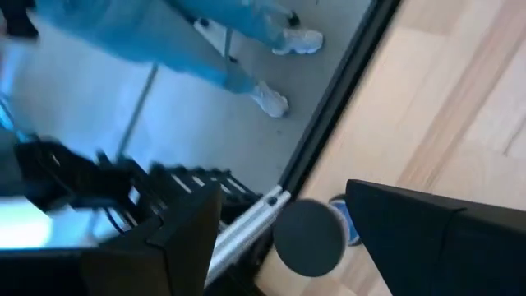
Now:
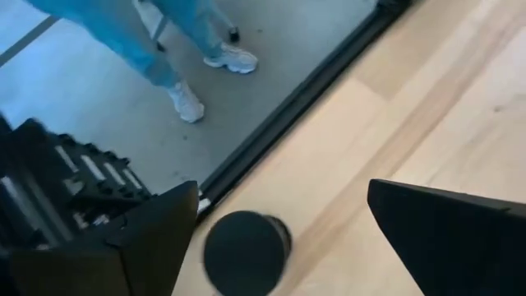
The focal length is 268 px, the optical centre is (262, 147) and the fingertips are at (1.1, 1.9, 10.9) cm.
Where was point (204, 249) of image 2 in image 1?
[275, 238]
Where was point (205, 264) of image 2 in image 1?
[277, 250]
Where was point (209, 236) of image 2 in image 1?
[277, 227]
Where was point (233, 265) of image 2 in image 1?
[299, 249]
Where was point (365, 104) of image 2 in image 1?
[420, 50]
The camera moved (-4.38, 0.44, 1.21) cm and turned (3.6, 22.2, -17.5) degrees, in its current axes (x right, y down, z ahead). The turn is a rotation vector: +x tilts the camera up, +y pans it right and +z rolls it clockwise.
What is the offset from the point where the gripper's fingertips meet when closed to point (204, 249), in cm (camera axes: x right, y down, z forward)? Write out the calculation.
Match in image 1: (275, 238)
Lens distortion: small
Corrected for the turn = (275, 238) rotated by (-3.6, -22.2, 17.5) degrees = (133, 248)
Parallax in x = 133 - 204 = -71 px
Pixels from centre = 133 - 262 = -129 px
Depth = (focal length × move right - pixels from centre × move ahead) / parallax = (268 × (-4.38) - (-129) × 1.21) / (-71) = (-1173.84 - (-156.09)) / (-71) = -1017.75 / (-71) = 14.3 cm
Right of the camera = (x - centre x) × depth / focal length = (204 - 262) × 14.3 / 268 = -3.1 cm
Down from the camera = (y - centre y) × depth / focal length = (249 - 147) × 14.3 / 268 = 5.4 cm
From the fingertips = (right, down, depth) - fingertips = (-3.1, 5.4, 14.3) - (1.1, 1.9, 10.9) = (-4.2, 3.5, 3.4) cm
Between the fingers? no
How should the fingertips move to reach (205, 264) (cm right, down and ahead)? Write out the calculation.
Match in image 1: (277, 250)
Lens distortion: small
Corrected for the turn = (277, 250) rotated by (-3.6, -22.2, 17.5) degrees = (131, 262)
Parallax in x = 131 - 205 = -74 px
Pixels from centre = 131 - 262 = -131 px
Depth = (focal length × move right - pixels from centre × move ahead) / parallax = (268 × (-4.38) - (-131) × 1.21) / (-74) = (-1173.84 - (-158.51)) / (-74) = -1015.33 / (-74) = 13.7 cm
Right of the camera = (x - centre x) × depth / focal length = (205 - 262) × 13.7 / 268 = -2.9 cm
Down from the camera = (y - centre y) × depth / focal length = (264 - 147) × 13.7 / 268 = 6.0 cm
From the fingertips = (right, down, depth) - fingertips = (-2.9, 6.0, 13.7) - (1.1, 1.9, 10.9) = (-4.0, 4.1, 2.8) cm
Between the fingers? no
